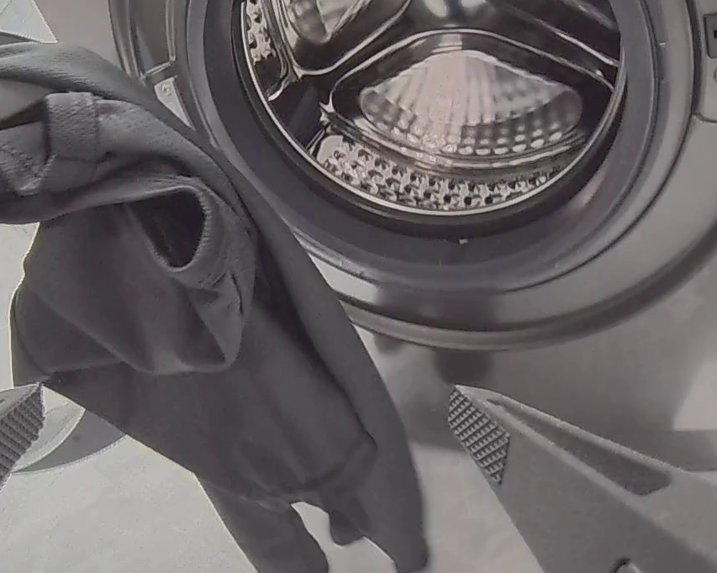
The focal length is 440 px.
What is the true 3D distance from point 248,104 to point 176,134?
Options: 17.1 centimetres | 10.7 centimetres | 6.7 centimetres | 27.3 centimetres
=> 27.3 centimetres
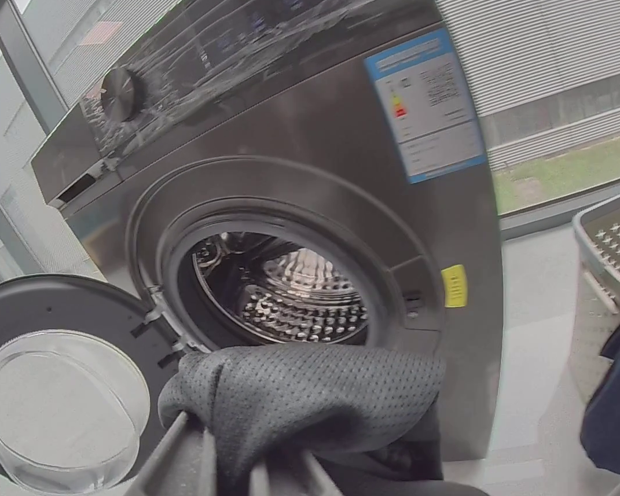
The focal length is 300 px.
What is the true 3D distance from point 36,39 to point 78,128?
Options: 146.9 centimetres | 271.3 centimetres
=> 146.9 centimetres
